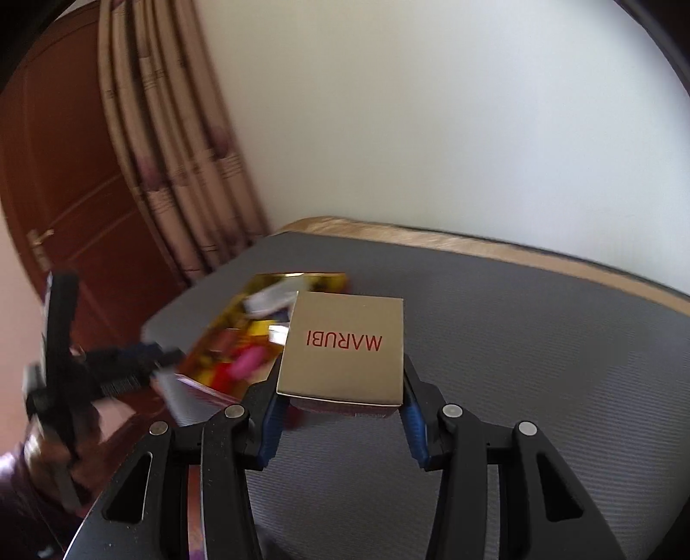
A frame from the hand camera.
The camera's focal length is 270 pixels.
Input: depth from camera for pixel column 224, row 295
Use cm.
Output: Around 50.3 cm
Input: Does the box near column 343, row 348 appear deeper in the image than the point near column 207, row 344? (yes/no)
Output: No
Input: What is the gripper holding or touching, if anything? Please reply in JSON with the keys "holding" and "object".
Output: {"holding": true, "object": "gold box with red MARUBI lettering"}
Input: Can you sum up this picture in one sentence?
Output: A black two-fingered gripper is in front of a grey surface, with a small gold box between its fingers and an open container of colourful items behind it.
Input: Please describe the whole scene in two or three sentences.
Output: A wide grey surface with a tan edge stands against a pale wall, and an open container full of colourful items sits on it. In the foreground a black gripper has a small gold box between its fingers. On the left are a reddish-brown door, a patterned curtain and a blurry hand holding a black device.
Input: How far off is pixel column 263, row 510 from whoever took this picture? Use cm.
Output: Around 18.0 cm
